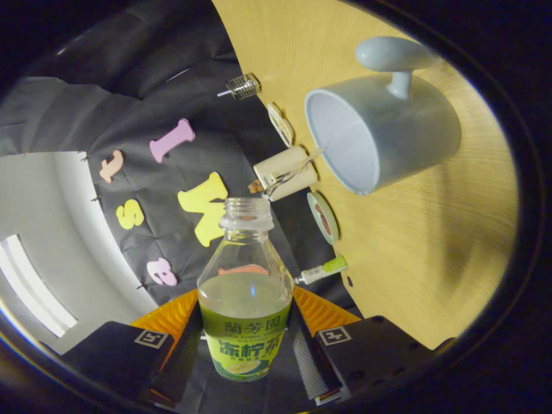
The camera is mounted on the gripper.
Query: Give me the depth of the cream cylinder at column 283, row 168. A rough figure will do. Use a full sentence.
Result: The depth of the cream cylinder at column 283, row 168 is 465 millimetres.
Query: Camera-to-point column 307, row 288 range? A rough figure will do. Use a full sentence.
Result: By my estimate, point column 307, row 288 is 848 millimetres from the camera.
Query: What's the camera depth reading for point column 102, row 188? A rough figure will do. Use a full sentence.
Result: The camera sees point column 102, row 188 at a depth of 849 millimetres.
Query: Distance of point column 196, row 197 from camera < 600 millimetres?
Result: no
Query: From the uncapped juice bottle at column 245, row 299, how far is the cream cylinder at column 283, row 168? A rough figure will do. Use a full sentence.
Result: The distance of the uncapped juice bottle at column 245, row 299 from the cream cylinder at column 283, row 168 is about 414 millimetres.
